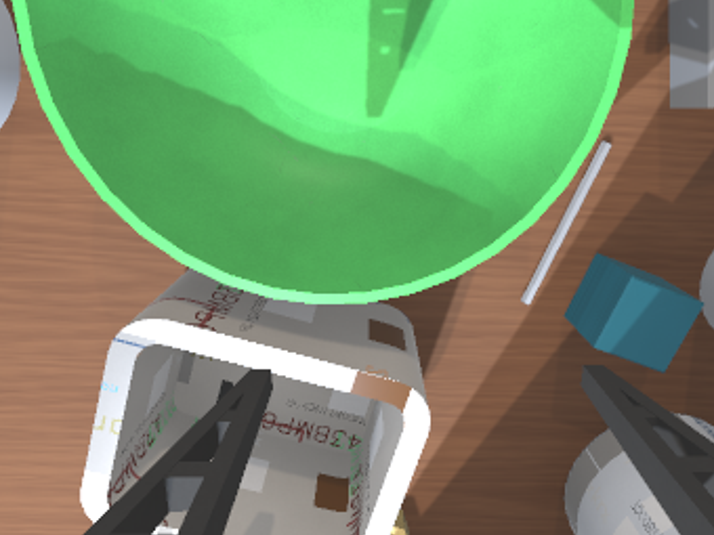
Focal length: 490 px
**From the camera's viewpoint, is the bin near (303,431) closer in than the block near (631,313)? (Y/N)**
N

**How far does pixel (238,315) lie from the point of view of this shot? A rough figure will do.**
Depth: 15 centimeters.

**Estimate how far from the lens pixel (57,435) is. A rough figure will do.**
Pixel (57,435) sits about 21 centimeters away.

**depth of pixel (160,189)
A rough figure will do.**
The depth is 14 centimeters.

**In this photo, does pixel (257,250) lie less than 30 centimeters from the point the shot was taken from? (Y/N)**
Y

